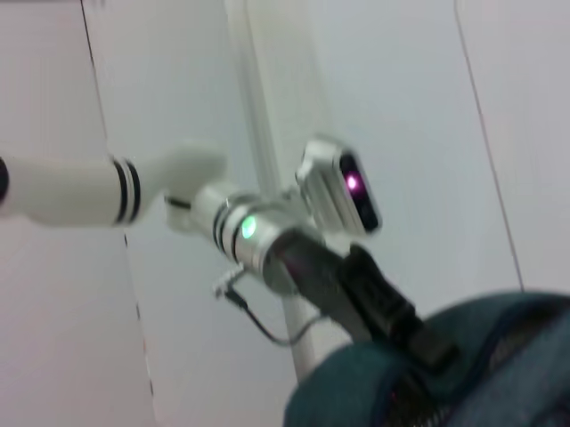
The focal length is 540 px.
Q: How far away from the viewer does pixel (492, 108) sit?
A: Approx. 63.5 cm.
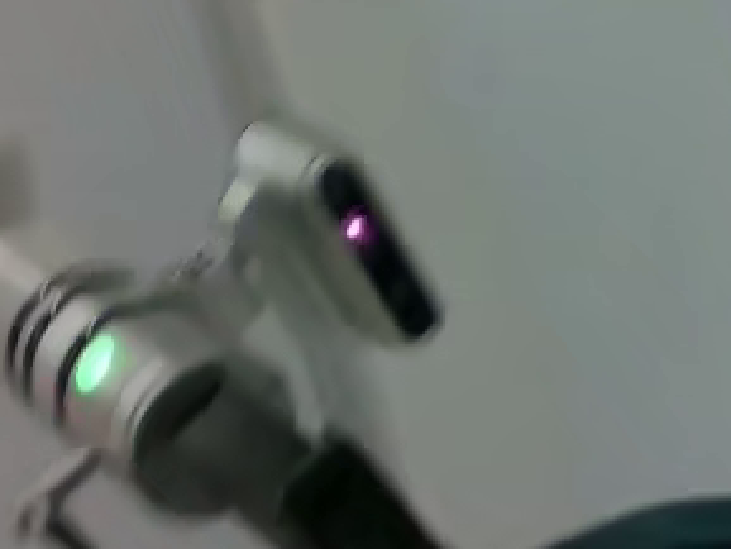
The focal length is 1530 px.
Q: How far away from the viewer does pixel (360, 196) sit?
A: Approx. 52.2 cm.
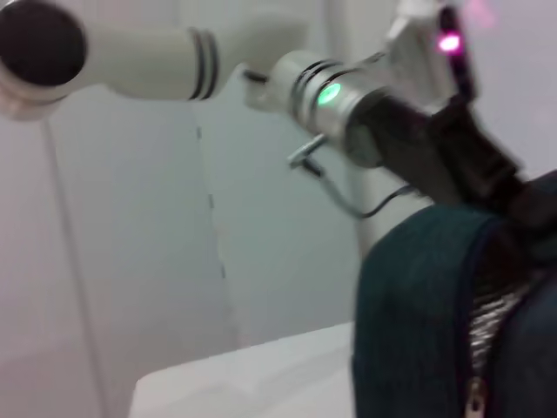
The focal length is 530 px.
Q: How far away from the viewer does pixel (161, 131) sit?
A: Approx. 128.9 cm.
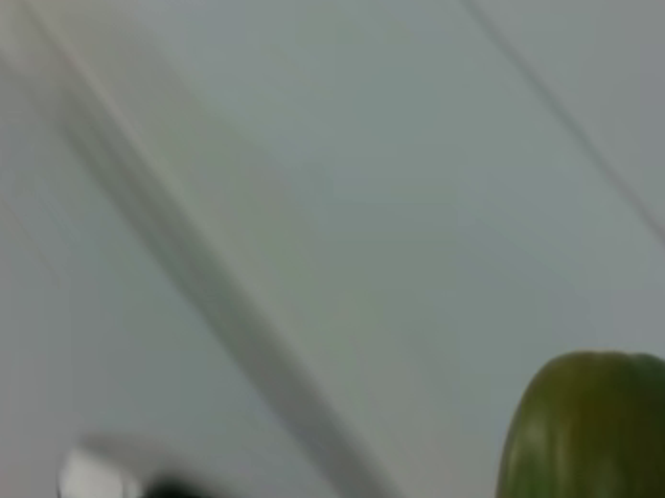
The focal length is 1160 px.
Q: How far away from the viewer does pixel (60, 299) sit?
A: Approx. 119.0 cm.
